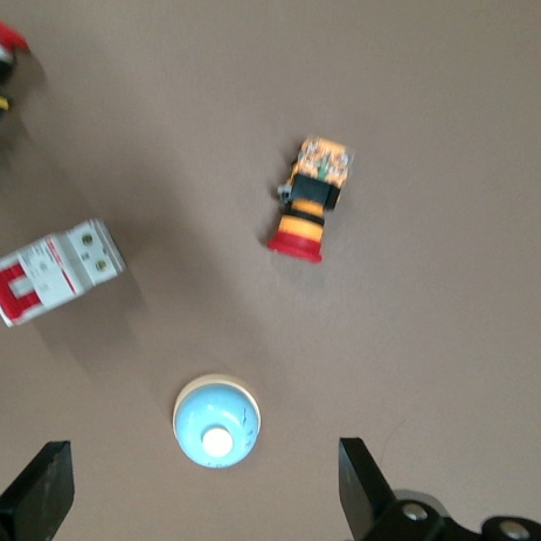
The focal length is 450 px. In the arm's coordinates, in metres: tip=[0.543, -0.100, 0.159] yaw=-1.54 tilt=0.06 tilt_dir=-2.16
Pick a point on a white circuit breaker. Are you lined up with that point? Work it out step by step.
White circuit breaker: pixel (51, 271)
Going straight down, the gripper lands at: (205, 329)
Error right in the image: about -0.084 m
Error up in the image: about 0.053 m
Image right, in the arm's axes = (cos(yaw), sin(yaw)) = (cos(-1.54), sin(-1.54)) = (0.031, -1.000)
Image up, in the arm's axes = (-sin(yaw), cos(yaw)) = (1.000, 0.031)
Move = error right * image right + error up * image up = -0.084 * (0.031, -1.000) + 0.053 * (1.000, 0.031) = (0.050, 0.086) m
New position = tip + move = (0.543, -0.100) + (0.050, 0.086) = (0.593, -0.014) m
Distance to move = sqrt(0.050^2 + 0.086^2) = 0.099 m
Lined up (within 0.02 m)? 0.099 >= 0.02, so no
